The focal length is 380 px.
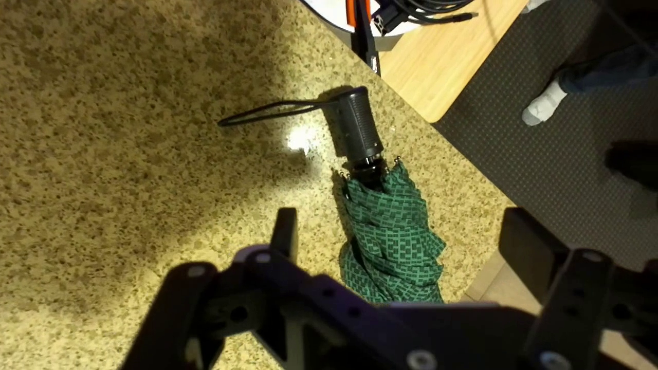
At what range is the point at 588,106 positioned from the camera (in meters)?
1.498

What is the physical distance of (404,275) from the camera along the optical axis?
0.320 metres

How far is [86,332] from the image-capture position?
0.308 m

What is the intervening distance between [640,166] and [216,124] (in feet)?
5.753

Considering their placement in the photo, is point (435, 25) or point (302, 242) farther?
point (435, 25)

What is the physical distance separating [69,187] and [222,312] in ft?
0.807

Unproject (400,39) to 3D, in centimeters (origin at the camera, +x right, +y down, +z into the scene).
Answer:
(8.9, -19.0, 48.7)

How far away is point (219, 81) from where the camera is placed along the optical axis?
308 mm

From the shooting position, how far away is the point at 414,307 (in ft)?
0.323

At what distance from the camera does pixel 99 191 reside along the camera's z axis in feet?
0.968

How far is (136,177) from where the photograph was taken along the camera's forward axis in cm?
30.1

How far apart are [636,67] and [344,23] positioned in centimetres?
118.8

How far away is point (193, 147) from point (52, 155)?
99mm

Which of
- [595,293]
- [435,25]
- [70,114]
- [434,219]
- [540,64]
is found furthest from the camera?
[540,64]

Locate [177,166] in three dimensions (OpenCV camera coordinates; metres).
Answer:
(-0.126, -0.016, 0.309)

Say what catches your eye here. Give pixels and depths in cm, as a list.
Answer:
- wooden board (437, 76): 50.9 cm
- black handle (359, 124): 31.1 cm

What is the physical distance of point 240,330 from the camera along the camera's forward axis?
0.117 metres

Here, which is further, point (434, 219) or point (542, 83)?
point (542, 83)
